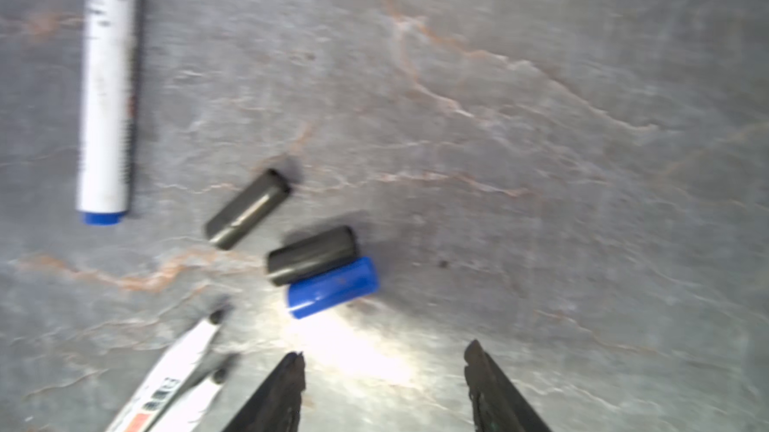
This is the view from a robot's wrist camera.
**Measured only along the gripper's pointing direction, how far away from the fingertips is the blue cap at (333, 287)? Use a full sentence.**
The along-axis distance from the fingertips to the blue cap at (333, 287) works out to 2.3 centimeters.

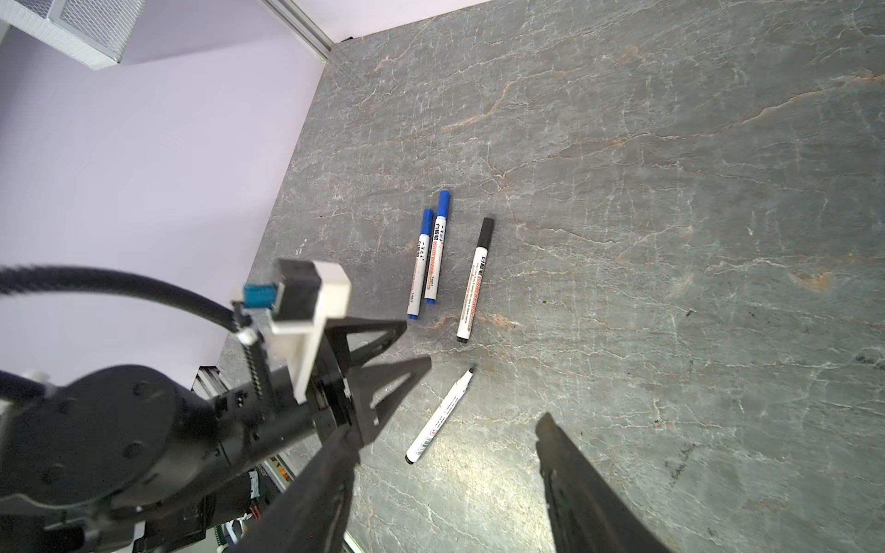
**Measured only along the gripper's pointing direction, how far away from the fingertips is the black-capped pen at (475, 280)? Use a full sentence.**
The along-axis distance from the fingertips to the black-capped pen at (475, 280) works out to 24.2 centimeters.

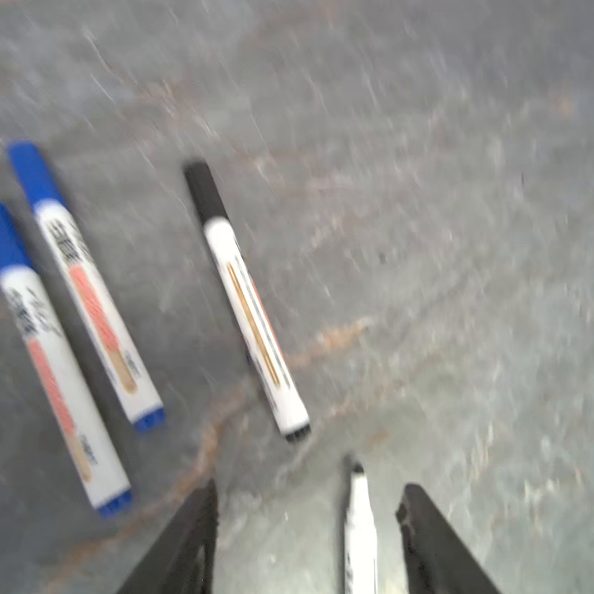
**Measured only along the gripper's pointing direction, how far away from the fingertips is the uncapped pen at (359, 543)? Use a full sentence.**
The along-axis distance from the fingertips to the uncapped pen at (359, 543) works out to 3.2 centimeters.

